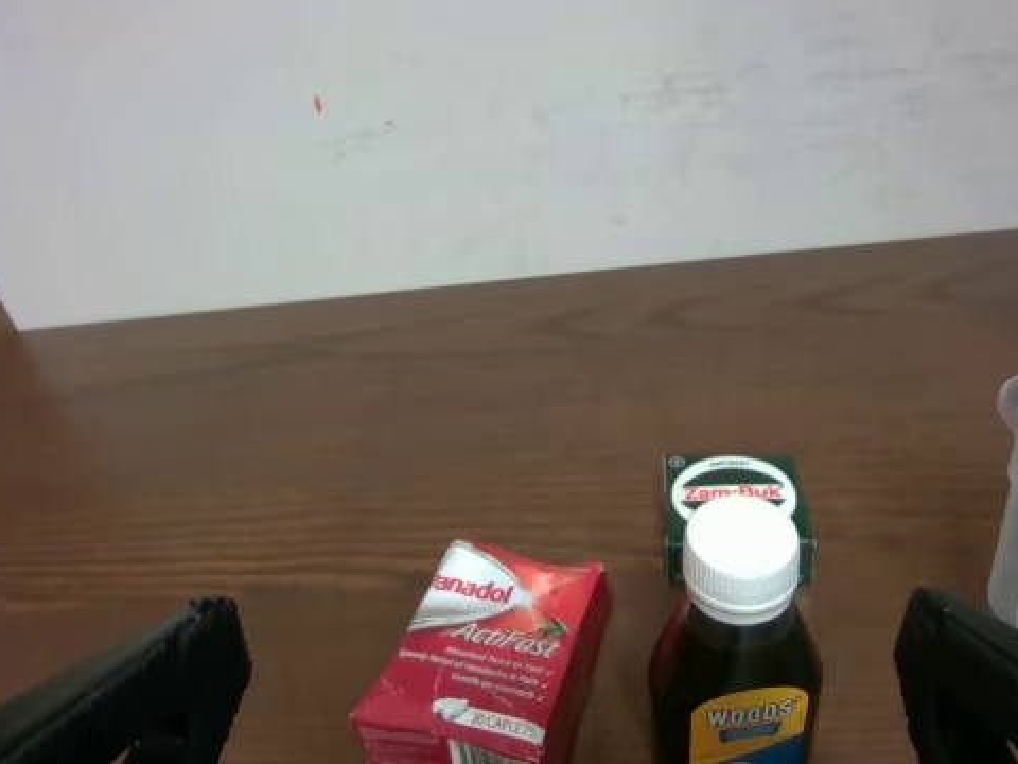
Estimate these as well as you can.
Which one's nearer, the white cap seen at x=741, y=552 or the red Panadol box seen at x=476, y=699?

The white cap

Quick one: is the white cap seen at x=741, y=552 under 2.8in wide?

Yes

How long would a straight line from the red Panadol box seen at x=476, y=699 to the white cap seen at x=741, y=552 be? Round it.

4in

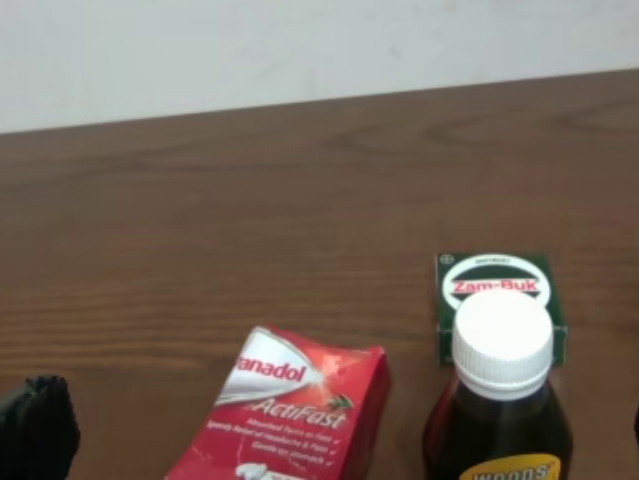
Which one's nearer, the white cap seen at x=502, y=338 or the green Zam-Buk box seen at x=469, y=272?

The white cap

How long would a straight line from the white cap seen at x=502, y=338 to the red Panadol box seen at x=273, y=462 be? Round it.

4in

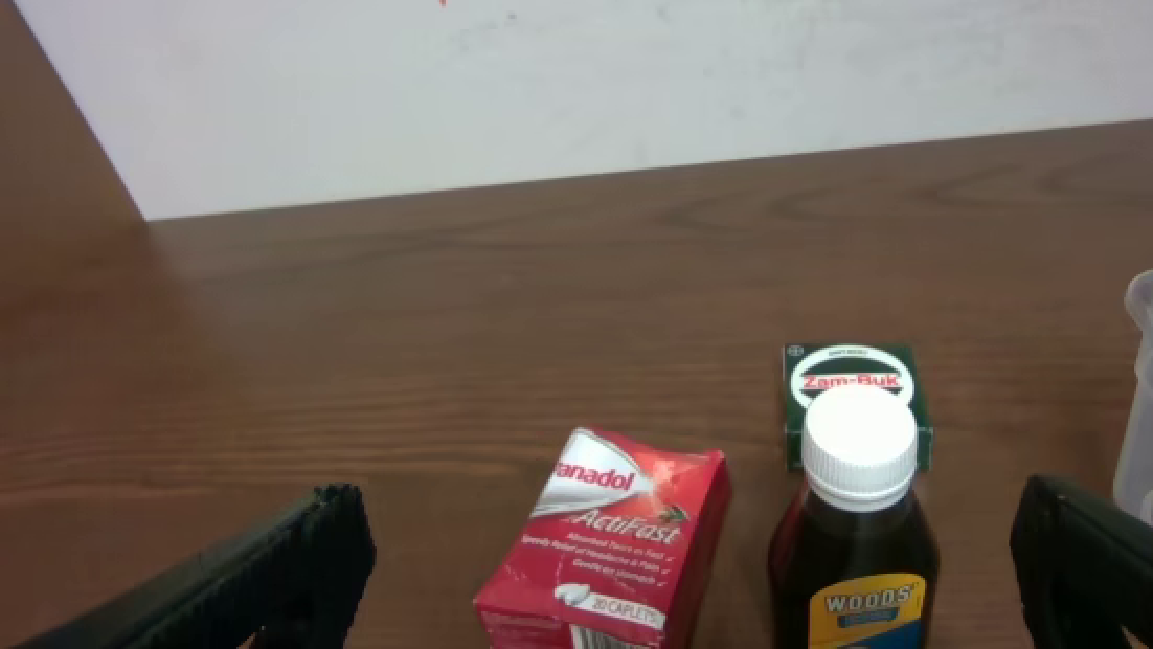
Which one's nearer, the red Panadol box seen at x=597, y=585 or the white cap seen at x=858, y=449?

The white cap

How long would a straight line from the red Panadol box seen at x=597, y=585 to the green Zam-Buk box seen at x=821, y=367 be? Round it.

6in

